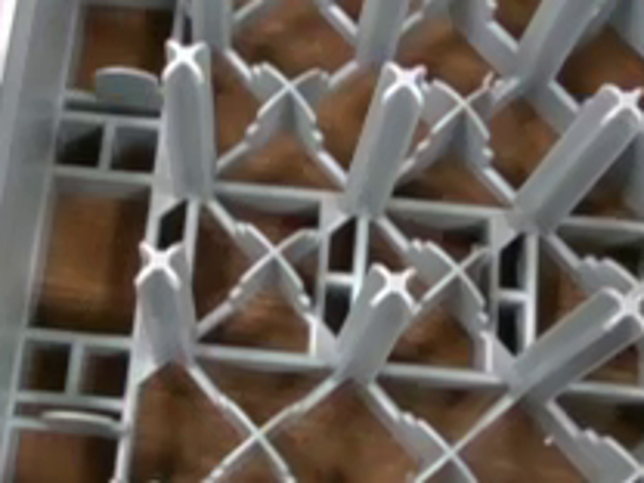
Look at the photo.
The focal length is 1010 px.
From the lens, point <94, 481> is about 28.9 centimeters away.
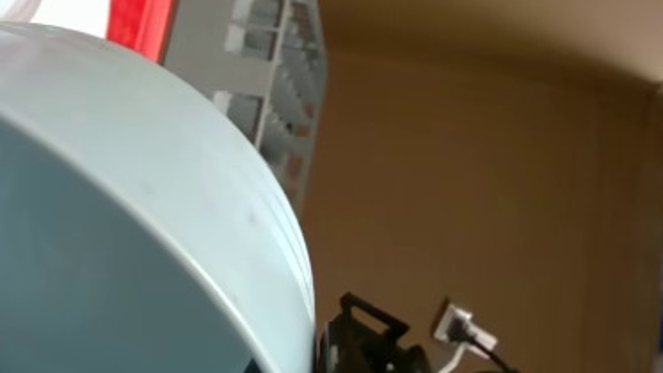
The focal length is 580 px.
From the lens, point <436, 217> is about 98.0 centimeters away.
